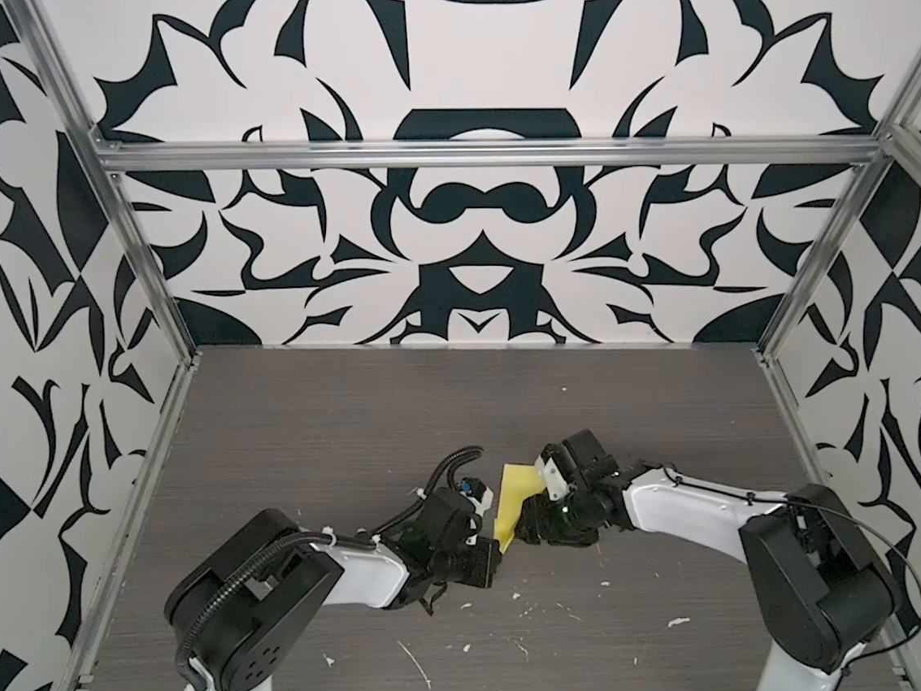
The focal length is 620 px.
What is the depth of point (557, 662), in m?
0.86
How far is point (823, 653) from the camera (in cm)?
48.8
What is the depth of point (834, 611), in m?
0.49
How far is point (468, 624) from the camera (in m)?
0.89
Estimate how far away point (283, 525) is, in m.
0.54
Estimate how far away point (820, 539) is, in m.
0.55
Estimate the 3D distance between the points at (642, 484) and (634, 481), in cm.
1.8
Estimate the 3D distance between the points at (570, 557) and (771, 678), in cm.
38.2
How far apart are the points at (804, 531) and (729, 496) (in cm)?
6.7
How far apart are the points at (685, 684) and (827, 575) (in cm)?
39.8
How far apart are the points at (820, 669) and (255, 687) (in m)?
0.48
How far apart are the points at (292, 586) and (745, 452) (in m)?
0.88
